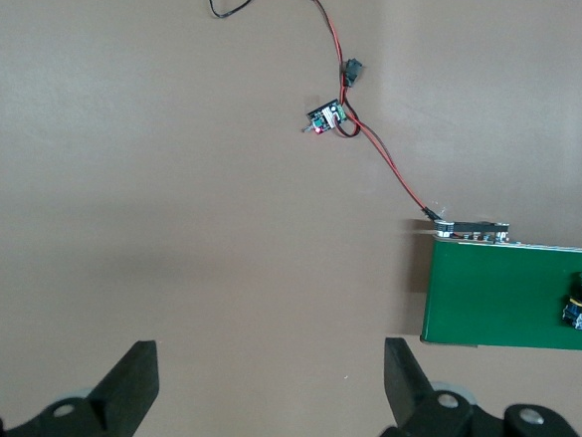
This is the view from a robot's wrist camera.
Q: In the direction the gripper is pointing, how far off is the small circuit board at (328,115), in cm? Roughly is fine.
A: 41 centimetres
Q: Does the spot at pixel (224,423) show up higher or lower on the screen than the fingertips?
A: lower
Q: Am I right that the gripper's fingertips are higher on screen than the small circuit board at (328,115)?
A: no
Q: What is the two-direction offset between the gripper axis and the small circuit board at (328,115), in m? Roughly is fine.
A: 0.05 metres to the right and 0.15 metres up
